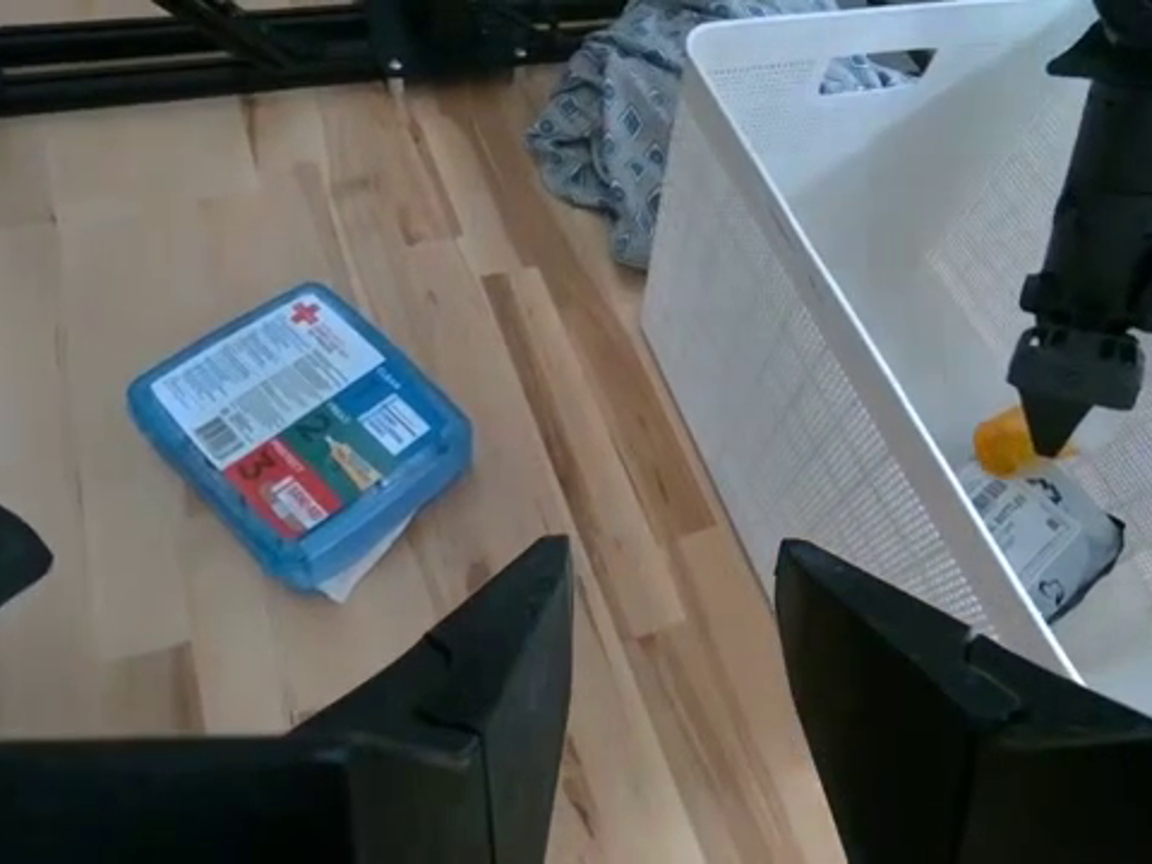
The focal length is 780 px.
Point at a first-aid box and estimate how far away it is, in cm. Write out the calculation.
Location: (291, 411)
Edge pixels: (209, 336), (403, 530)
Apparent span = √((403 - 209)² + (530 - 336)²) = 274 px
True span ≈ 16.2 cm
Depth = focal length · true span / apparent span = 780 · 16.2 / 274 = 46.1 cm
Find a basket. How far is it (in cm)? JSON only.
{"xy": [850, 238], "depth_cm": 59.6}
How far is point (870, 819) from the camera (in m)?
0.077
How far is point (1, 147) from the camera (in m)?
0.547
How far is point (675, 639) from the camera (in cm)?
46.1
